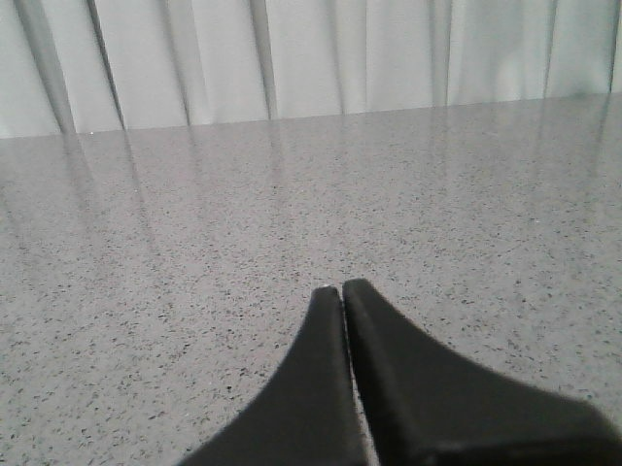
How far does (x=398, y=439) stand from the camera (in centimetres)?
6.4

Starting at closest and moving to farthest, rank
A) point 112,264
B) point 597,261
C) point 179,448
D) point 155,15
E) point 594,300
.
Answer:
point 179,448, point 594,300, point 597,261, point 112,264, point 155,15

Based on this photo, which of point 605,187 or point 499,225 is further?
point 605,187

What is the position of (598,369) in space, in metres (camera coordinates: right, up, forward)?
(0.144, -0.077, 0.233)

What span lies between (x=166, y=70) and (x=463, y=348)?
642mm

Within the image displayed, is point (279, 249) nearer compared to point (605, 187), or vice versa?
point (279, 249)

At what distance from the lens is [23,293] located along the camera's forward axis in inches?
13.27

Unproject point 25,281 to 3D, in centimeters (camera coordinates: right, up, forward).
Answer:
(-19.9, -5.2, 35.3)

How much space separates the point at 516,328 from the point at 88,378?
22.9cm

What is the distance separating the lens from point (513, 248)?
0.340m

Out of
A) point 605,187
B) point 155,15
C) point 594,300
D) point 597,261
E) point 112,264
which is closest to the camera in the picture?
point 594,300

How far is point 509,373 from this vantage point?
8.38 inches

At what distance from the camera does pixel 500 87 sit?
2.361 ft

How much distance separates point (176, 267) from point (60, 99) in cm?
55.5

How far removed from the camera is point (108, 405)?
235 mm

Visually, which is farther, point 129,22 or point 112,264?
point 129,22

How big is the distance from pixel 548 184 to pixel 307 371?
43.2 centimetres

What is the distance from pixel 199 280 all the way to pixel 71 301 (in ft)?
0.276

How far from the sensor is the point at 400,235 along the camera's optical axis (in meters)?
0.371

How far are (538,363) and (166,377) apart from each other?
179 mm

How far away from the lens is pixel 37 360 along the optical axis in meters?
0.270

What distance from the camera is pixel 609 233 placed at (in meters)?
0.349

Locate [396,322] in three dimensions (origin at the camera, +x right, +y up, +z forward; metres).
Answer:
(0.018, -0.021, 0.089)
